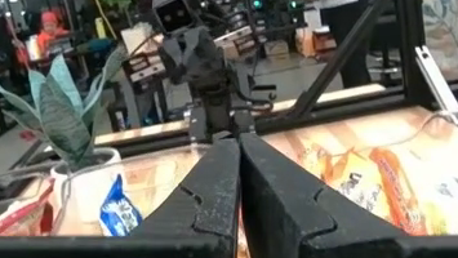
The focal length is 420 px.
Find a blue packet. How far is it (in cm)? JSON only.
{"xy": [120, 217], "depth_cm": 30.2}
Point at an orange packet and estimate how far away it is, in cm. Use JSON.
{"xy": [404, 205], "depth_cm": 34.3}
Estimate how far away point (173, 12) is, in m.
0.571
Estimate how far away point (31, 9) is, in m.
4.603
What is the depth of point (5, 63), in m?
4.290
